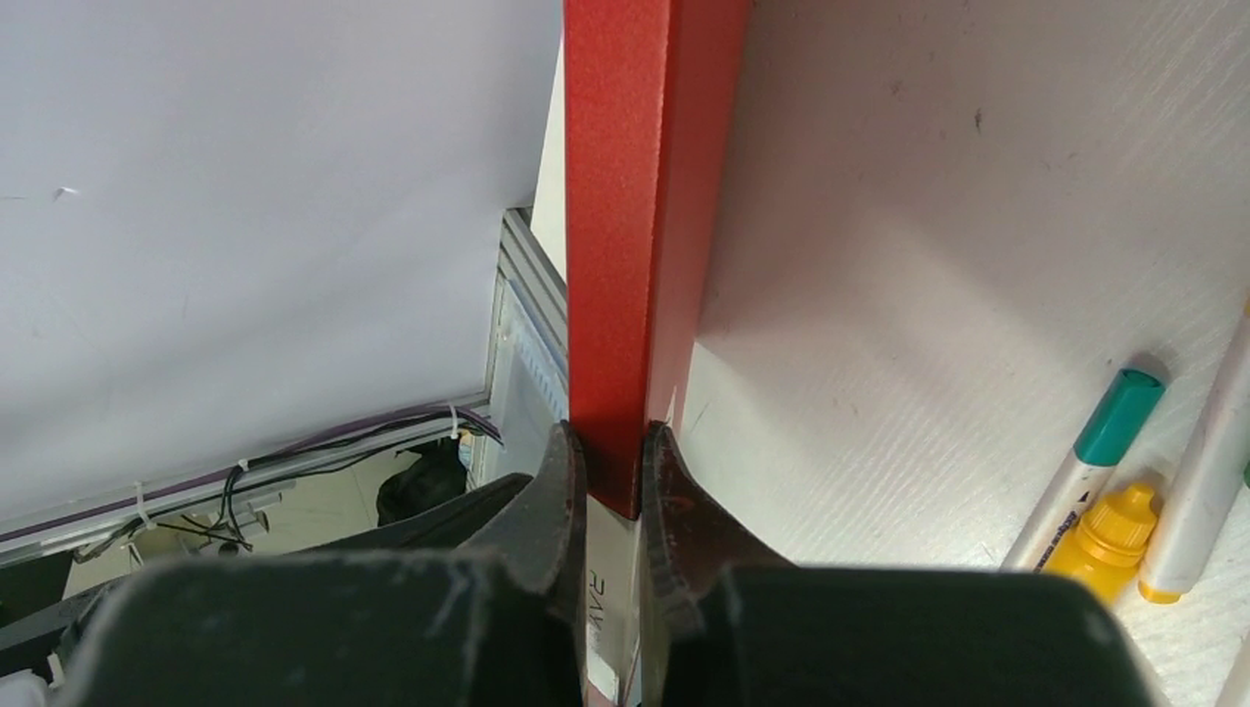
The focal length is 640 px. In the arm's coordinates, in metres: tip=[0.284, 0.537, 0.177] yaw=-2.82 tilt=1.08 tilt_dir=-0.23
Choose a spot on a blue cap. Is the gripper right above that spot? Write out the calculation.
Blue cap: pixel (1118, 420)
Going straight down, the gripper lands at: (992, 318)
Offset right in the image ≈ 0.048 m
Offset up in the image ≈ -0.017 m
Image right, in the arm's axes = (cos(yaw), sin(yaw)) = (cos(-2.82), sin(-2.82)) = (-0.949, -0.316)
Image up, in the arm's axes = (-sin(yaw), cos(yaw)) = (0.316, -0.949)
Move = offset right × image right + offset up × image up = 0.048 × (-0.949, -0.316) + (-0.017) × (0.316, -0.949) = (-0.051, 0.001) m
New position = tip + move = (0.284, 0.537) + (-0.051, 0.001) = (0.233, 0.538) m
Length of the move = √((-0.051)² + 0.001²) = 0.051 m
Lined up (within 0.02 m)? 0.051 ≥ 0.02, so no
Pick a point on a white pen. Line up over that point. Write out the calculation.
White pen: pixel (1205, 486)
Going straight down, the gripper lands at: (992, 318)
Offset right in the image ≈ 0.071 m
Offset up in the image ≈ -0.027 m
Image right, in the arm's axes = (cos(yaw), sin(yaw)) = (cos(-2.82), sin(-2.82)) = (-0.949, -0.316)
Image up, in the arm's axes = (-sin(yaw), cos(yaw)) = (0.316, -0.949)
Move = offset right × image right + offset up × image up = 0.071 × (-0.949, -0.316) + (-0.027) × (0.316, -0.949) = (-0.076, 0.003) m
New position = tip + move = (0.284, 0.537) + (-0.076, 0.003) = (0.208, 0.540) m
Length of the move = √((-0.076)² + 0.003²) = 0.076 m
Already lined up (within 0.02 m)? 0.076 ≥ 0.02, so no
